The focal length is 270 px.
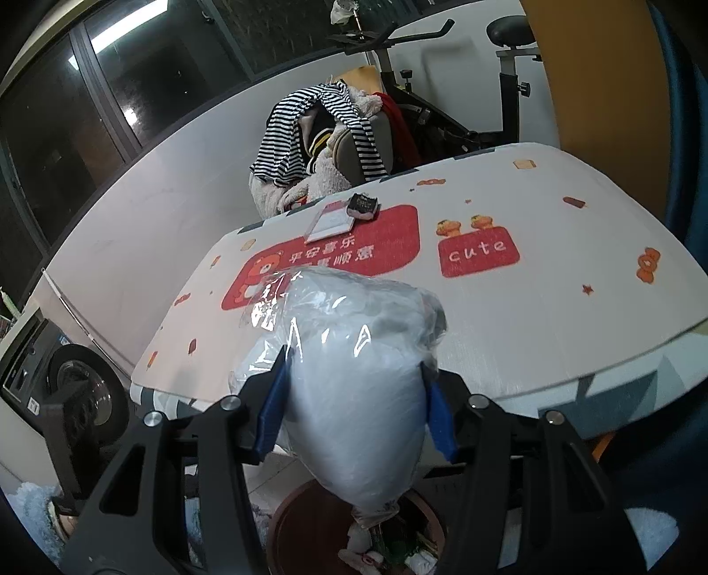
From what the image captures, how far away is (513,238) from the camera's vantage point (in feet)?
0.933

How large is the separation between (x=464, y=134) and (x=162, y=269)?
1.416 metres

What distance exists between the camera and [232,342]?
1.240 ft

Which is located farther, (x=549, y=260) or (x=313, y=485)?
(x=313, y=485)

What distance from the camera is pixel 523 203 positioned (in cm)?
32.0

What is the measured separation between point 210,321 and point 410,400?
0.468 meters

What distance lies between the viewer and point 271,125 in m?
0.940

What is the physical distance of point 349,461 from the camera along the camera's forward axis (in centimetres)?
8.1

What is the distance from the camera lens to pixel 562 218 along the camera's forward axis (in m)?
0.266

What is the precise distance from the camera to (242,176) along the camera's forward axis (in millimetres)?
1137

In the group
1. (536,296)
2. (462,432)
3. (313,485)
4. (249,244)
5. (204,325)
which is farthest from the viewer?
(249,244)

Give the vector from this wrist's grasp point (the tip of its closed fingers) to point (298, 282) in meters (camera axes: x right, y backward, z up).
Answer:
(-0.030, -0.007, 0.037)

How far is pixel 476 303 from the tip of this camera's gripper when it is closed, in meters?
0.167

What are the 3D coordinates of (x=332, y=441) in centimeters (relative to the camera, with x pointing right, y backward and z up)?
(-0.8, -8.4, -5.6)

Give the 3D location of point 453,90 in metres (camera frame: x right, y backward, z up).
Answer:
(0.488, -1.024, 0.947)

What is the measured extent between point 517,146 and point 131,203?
4.637 feet

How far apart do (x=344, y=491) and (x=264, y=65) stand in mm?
1746

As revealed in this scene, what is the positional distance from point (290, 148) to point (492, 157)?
2.332 feet

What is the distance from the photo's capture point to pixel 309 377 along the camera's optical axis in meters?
0.096

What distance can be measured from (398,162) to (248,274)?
0.740 metres

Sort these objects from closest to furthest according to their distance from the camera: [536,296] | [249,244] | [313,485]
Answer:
[536,296] < [313,485] < [249,244]

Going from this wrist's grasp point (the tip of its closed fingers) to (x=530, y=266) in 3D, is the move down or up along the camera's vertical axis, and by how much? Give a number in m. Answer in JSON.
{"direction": "up", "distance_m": 0.055}

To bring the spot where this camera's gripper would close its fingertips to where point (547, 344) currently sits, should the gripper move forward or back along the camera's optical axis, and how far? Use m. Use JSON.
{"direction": "forward", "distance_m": 0.051}

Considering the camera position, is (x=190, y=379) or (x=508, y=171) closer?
(x=190, y=379)

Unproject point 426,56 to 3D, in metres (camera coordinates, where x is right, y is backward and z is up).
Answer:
(0.362, -0.976, 1.140)

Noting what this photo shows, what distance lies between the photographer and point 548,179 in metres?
0.338

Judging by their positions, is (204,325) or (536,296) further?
(204,325)
